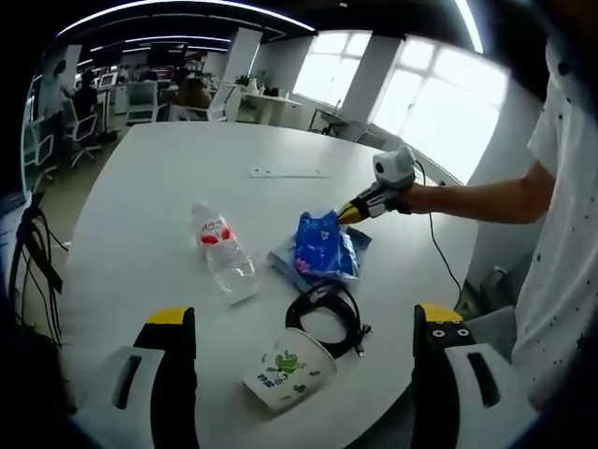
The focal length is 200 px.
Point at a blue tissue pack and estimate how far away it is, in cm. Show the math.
Position in the image: (323, 245)
Edge pixels: (293, 245), (352, 245)
Span in the image = 352 - 293 = 59 px
Actual span ≈ 10.6 cm
Distance = focal length × actual span / span in the image = 200 × 10.6 / 59 = 35.9 cm
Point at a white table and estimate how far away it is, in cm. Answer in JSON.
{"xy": [149, 178], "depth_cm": 36.2}
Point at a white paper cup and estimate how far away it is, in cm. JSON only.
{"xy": [288, 369], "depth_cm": 14.4}
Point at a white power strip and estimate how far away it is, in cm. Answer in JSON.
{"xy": [288, 172], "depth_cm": 59.8}
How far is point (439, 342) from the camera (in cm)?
6.1
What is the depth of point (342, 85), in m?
2.98
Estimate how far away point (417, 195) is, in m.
0.35
